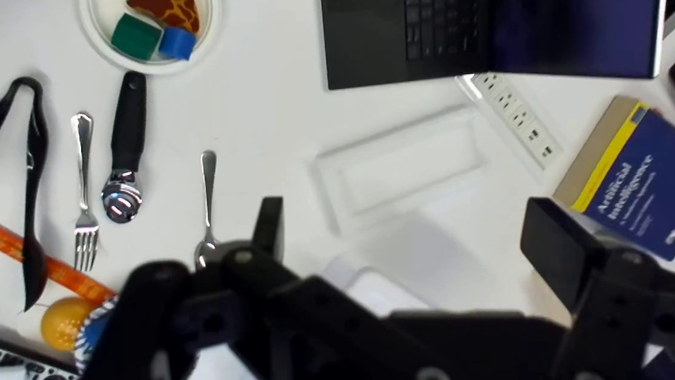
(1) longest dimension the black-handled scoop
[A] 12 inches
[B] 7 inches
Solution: B
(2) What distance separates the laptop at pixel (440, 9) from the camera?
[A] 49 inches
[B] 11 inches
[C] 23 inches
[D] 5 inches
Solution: C
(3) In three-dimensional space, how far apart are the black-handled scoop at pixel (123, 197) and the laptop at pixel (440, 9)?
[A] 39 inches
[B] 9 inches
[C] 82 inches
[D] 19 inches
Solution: D
